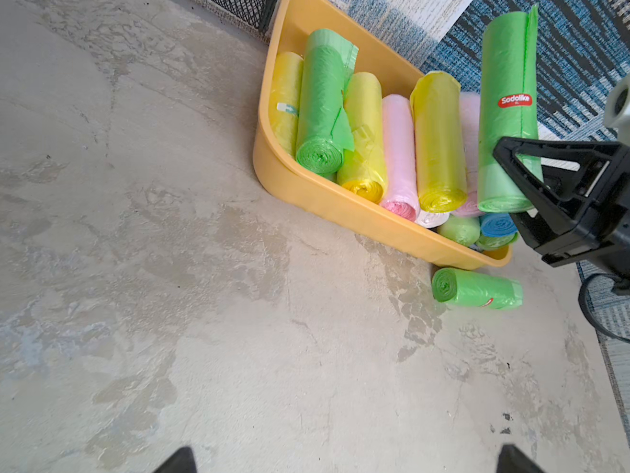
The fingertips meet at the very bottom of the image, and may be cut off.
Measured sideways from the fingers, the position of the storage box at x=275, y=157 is six centimetres to the left.
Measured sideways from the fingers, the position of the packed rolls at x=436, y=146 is nine centimetres to the right.
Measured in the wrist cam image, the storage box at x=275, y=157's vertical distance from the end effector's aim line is five centimetres up.
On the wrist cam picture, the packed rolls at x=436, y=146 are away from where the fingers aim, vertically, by five centimetres up.
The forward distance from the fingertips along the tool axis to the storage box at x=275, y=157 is twenty-two centimetres.
